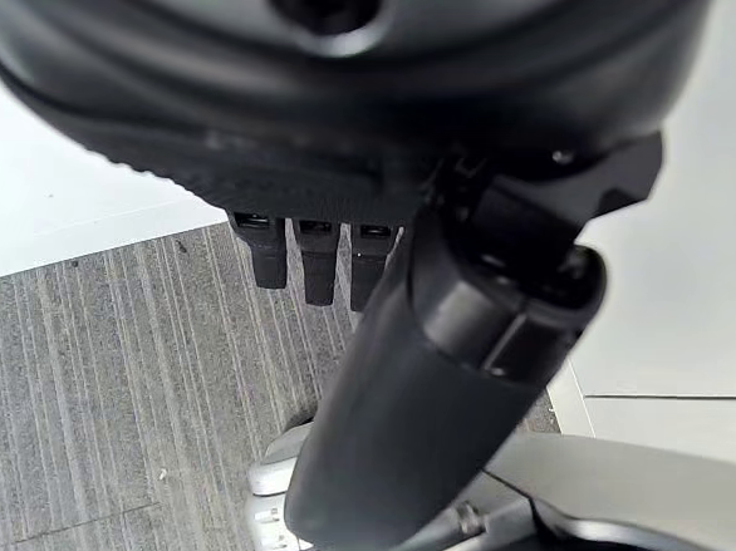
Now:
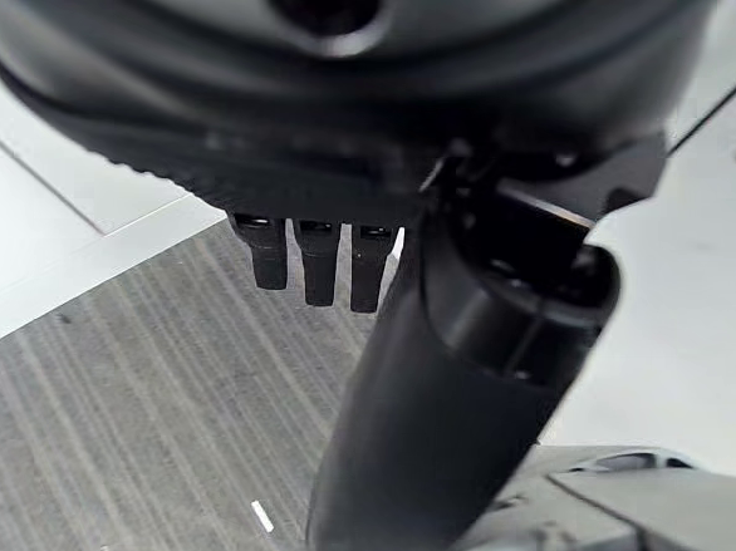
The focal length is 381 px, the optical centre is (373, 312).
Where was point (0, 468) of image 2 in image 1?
[92, 368]
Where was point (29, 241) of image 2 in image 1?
hidden
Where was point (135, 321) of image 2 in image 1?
[241, 271]
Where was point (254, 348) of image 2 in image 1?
[343, 333]
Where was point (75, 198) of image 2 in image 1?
hidden
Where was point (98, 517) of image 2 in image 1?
[165, 441]
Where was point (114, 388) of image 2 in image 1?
[208, 329]
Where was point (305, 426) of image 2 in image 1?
hidden
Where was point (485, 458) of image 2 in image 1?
on the gripper
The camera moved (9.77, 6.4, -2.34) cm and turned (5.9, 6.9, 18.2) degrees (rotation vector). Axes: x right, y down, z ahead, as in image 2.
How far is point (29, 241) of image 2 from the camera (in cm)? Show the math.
Same point in image 1: hidden, so can't triangulate
Depth by eye: about 47.5 cm
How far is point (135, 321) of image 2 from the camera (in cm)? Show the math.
Same point in image 1: (241, 271)
Lens distortion: small
Without the rotation = (241, 271) rotated by (-5.9, -6.9, -18.2) degrees = (187, 362)
Shift in x = 187 - 135 = 52 px
Pixels from centre = 187 - 373 = -186 px
Depth = (focal length * move right - pixels from centre * move ahead) / shift = (381 * 9.77 - (-186) * (-2.34)) / 52 = (3722.37 - 435.24) / 52 = 3287.13 / 52 = 63.2 cm
